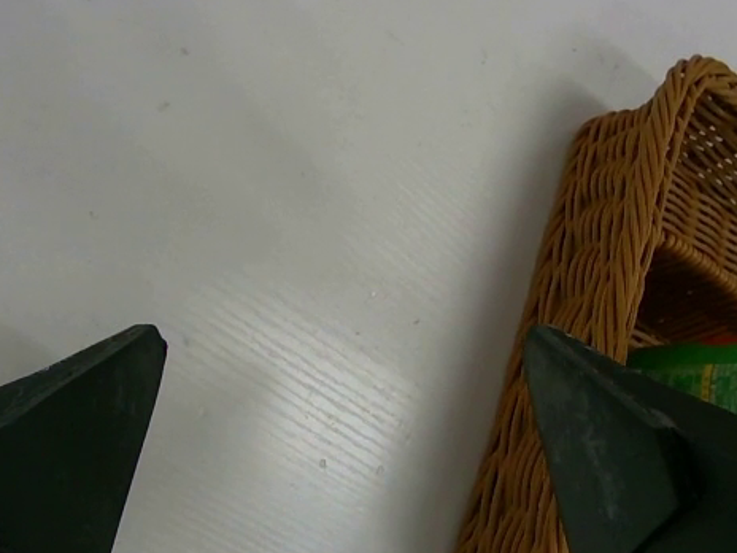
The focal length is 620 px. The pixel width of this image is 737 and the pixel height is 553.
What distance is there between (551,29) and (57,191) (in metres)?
0.258

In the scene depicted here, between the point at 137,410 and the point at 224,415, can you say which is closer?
the point at 137,410

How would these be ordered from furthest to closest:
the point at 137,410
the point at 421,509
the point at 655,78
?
1. the point at 655,78
2. the point at 421,509
3. the point at 137,410

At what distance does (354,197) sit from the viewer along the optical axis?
0.256 metres

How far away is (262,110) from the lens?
9.61 inches

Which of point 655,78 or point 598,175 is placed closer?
point 598,175

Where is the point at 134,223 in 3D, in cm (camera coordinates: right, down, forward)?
(-8.2, -1.9, 21.5)

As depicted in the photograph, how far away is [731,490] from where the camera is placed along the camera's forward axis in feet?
0.218

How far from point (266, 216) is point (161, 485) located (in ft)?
0.336

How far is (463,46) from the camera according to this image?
0.976 ft

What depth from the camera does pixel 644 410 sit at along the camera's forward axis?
3.57 inches

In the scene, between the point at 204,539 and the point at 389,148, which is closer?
the point at 204,539

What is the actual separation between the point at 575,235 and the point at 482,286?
48 millimetres

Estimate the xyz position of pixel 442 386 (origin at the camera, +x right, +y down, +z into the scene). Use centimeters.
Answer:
(3.1, 4.6, 26.0)

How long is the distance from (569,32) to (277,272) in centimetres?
21.8

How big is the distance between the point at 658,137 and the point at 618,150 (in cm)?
2.8

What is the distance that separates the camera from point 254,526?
216mm

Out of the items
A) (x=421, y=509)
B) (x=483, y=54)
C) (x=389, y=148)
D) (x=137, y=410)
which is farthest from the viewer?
(x=483, y=54)

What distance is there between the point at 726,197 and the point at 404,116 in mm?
201

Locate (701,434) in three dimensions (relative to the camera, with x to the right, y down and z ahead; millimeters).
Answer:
(43, 20, 80)

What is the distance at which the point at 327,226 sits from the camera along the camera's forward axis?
248 mm

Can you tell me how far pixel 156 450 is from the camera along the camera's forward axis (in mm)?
207

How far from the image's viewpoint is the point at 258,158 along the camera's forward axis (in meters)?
0.240
